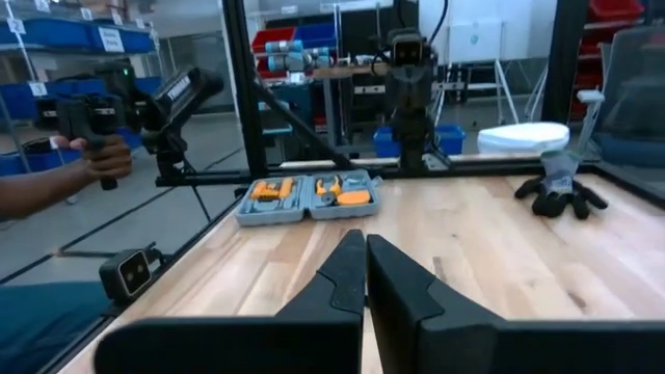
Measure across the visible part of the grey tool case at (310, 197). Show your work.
True size ≈ 25.3 cm
Edge pixels: (240, 204), (376, 191)
Size in pixels = sqrt((376 - 240)^2 + (204 - 191)^2) = 137 px
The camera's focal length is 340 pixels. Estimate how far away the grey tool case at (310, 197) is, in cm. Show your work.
Depth = focal length * true size / size in pixels = 340 * 25.3 / 137 = 62.8 cm
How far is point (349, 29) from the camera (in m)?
3.928
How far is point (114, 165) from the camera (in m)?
0.595
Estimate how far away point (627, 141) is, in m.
1.729
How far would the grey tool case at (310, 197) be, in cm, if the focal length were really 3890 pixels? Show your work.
Depth = focal length * true size / size in pixels = 3890 * 25.3 / 137 = 718.4 cm
